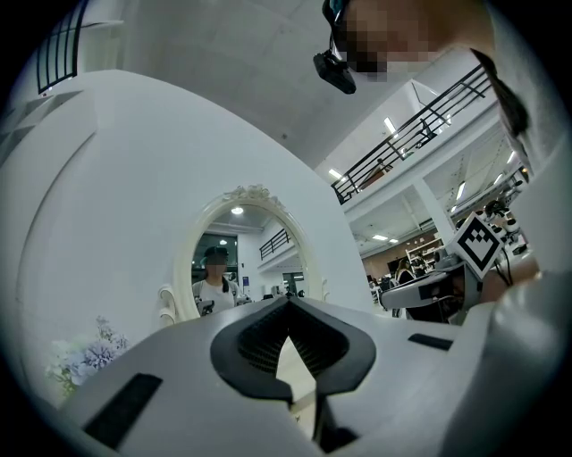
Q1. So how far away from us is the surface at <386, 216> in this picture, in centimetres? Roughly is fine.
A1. 322

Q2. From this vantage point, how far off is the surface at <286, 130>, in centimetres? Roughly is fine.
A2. 360

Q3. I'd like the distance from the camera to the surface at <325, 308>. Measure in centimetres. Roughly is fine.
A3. 8

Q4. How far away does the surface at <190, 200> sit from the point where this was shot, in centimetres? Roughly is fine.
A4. 43

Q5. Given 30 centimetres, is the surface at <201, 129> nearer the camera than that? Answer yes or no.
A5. no

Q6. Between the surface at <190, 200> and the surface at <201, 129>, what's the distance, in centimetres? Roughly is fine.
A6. 57

